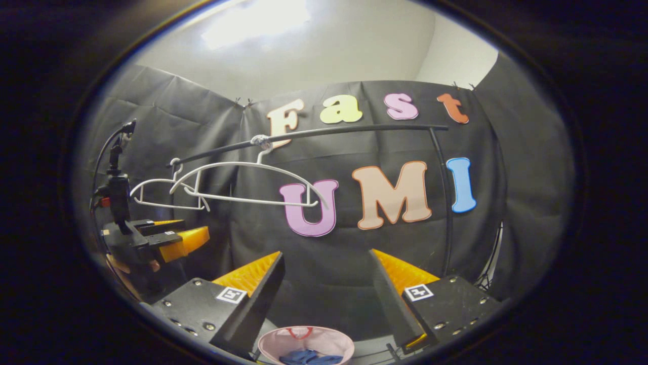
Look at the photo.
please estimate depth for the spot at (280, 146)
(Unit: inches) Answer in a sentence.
From the lens, the spot at (280, 146) is about 35.5 inches away.
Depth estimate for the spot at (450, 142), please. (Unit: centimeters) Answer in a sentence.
The spot at (450, 142) is at a depth of 68.4 centimeters.
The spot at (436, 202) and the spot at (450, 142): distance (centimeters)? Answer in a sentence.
The spot at (436, 202) and the spot at (450, 142) sit about 41.2 centimeters from each other.
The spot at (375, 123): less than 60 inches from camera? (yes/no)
Yes
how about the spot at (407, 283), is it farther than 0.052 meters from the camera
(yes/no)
Yes
